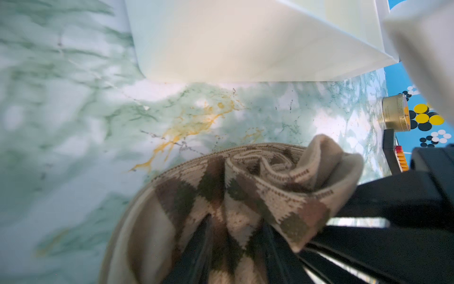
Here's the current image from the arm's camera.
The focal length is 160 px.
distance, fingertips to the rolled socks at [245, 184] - 3 centimeters
